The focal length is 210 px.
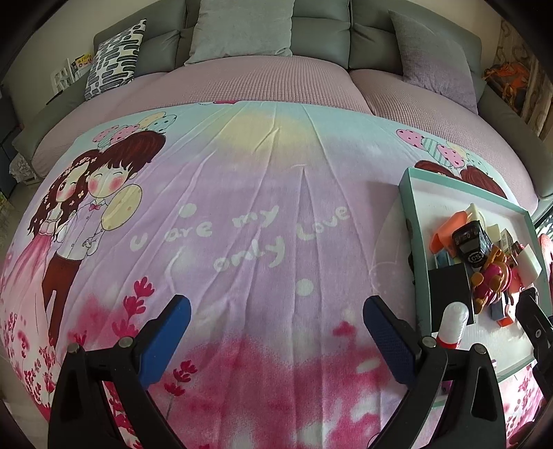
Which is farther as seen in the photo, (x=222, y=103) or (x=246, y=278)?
(x=222, y=103)

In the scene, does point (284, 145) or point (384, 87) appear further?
point (384, 87)

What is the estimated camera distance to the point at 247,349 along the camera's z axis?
0.14 metres

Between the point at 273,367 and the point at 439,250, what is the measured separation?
0.574ft

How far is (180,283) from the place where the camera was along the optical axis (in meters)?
0.16

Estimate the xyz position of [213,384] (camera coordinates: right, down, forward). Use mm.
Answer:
(-44, 104, 120)

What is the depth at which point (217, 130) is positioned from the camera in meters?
0.27

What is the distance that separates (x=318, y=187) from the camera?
211mm

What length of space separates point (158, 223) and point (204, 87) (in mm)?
404

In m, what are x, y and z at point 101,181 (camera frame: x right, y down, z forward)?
(-0.257, -0.084, 0.226)

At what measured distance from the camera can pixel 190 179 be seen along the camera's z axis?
0.22 m

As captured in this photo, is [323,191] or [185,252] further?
[323,191]

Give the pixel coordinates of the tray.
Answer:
(463, 186)

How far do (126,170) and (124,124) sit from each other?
0.20 m

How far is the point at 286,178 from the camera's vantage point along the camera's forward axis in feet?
0.71

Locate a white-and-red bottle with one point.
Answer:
(453,325)

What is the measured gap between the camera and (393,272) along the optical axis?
163 mm

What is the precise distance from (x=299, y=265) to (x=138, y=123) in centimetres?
39.8

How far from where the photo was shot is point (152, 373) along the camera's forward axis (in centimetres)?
6.1
